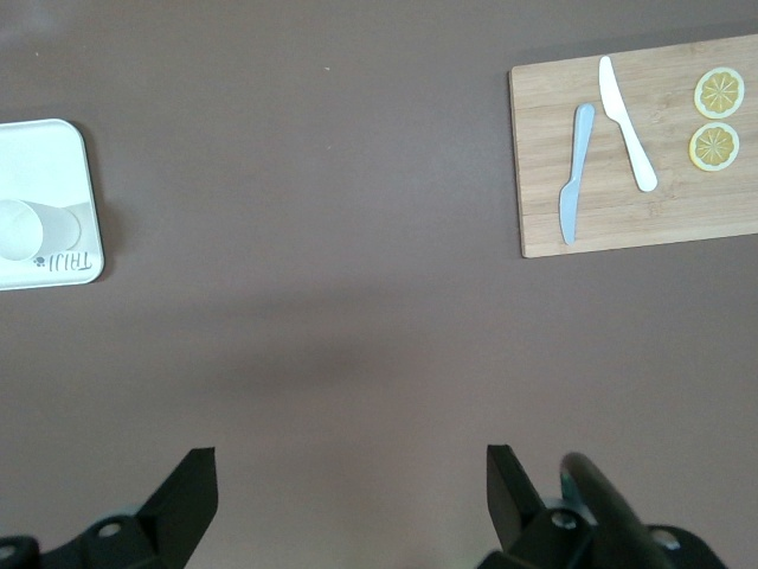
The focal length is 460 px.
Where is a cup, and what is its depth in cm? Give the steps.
Location: (31, 227)
Endpoints: (40, 204), (40, 255)
Apparent size = 255 - 204 = 51 px
Actual size ~ 6.2 cm
Depth = focal length * actual size / apparent size = 460 * 6.2 / 51 = 55.9 cm
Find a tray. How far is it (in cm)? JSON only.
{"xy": [47, 153], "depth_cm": 61.1}
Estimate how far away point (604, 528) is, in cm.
10.5
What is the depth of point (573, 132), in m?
0.574
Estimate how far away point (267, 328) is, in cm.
64.0
